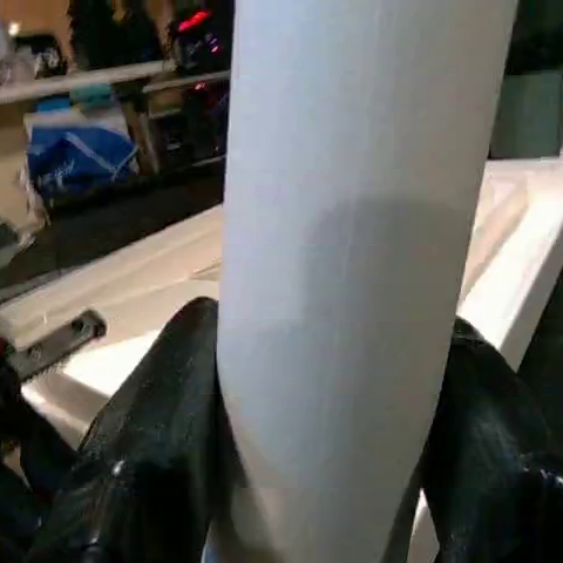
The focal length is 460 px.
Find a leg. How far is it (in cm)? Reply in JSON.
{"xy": [359, 257], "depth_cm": 6.1}
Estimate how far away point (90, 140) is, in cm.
119.3
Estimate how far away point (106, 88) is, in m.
1.357
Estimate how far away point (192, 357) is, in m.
0.078
